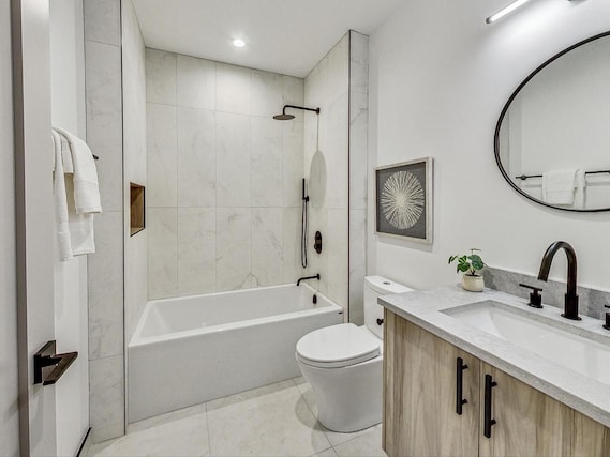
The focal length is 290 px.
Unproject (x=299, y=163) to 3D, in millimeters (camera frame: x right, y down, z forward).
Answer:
(-59, -704, 3174)

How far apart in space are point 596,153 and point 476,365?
0.91 metres

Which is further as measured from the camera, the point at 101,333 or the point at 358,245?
the point at 358,245

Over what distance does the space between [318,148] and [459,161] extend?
1467 mm

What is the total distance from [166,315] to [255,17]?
2519 mm

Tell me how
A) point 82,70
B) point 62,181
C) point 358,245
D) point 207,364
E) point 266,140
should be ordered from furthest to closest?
point 266,140, point 358,245, point 207,364, point 82,70, point 62,181

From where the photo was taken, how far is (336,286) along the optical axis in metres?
2.57

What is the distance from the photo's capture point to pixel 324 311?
2.39 m

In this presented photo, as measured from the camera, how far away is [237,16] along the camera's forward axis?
211cm

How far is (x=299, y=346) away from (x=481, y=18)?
202cm

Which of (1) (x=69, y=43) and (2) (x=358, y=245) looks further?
(2) (x=358, y=245)

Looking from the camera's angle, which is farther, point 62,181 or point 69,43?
point 69,43

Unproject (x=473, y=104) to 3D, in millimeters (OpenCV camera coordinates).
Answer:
(881, -651, 1554)

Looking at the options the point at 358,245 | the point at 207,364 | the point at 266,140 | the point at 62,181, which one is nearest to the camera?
the point at 62,181

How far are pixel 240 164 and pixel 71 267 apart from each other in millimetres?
1789

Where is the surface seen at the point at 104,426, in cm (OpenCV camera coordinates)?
(-116, 115, 169)

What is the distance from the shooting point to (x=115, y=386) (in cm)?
171

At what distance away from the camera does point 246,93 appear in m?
2.90

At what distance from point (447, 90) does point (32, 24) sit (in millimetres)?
1799

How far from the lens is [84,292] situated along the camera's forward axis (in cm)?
158

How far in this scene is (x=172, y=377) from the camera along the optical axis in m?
1.94

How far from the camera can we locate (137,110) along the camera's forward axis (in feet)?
7.08

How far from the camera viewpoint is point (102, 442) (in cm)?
169
